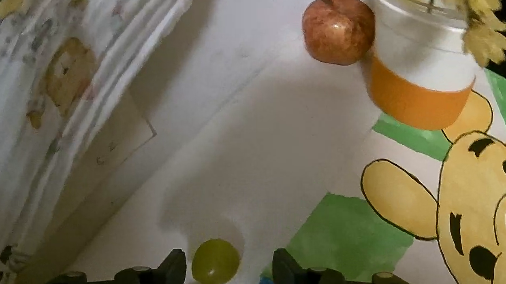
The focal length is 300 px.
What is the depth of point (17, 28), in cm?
8.3
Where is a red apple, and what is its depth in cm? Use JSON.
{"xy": [338, 24], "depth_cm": 19.8}
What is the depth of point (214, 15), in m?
0.190
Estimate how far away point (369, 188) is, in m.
0.176
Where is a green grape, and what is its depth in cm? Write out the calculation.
Location: (216, 260)
Endpoints: (194, 256), (237, 270)
Size in pixels = √((237 − 194)² + (270 − 256)²) = 45 px
Actual size ≈ 2.4 cm
Distance from the camera = focal length × actual size / size in pixels = 300 × 2.4 / 45 = 16.0 cm
